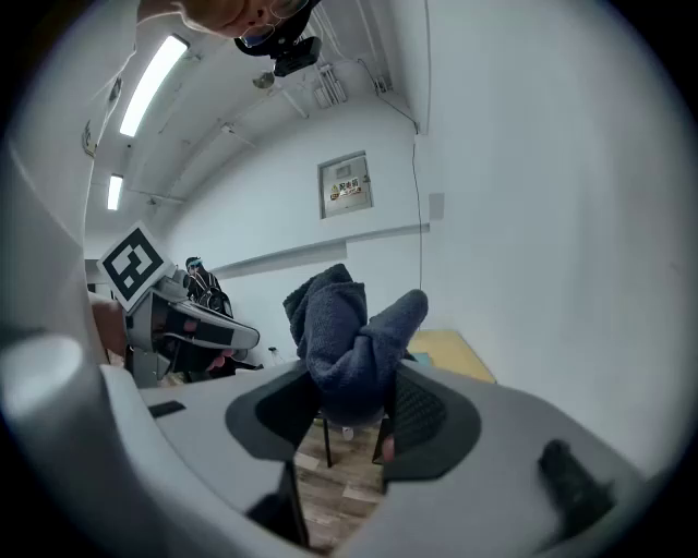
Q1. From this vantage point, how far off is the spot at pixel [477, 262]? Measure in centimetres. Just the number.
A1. 64.0

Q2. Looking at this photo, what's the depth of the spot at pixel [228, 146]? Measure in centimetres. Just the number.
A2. 155.5

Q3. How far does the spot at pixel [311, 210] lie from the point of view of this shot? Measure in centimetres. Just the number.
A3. 138.5

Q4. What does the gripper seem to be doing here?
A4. holding up some fabric

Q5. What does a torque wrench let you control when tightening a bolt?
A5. how tightly it is turned

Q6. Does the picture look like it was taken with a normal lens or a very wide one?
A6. a very wide fisheye lens

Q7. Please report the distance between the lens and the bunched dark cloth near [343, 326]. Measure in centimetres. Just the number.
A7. 9.9

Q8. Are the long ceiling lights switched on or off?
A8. The ceiling lights are switched on.

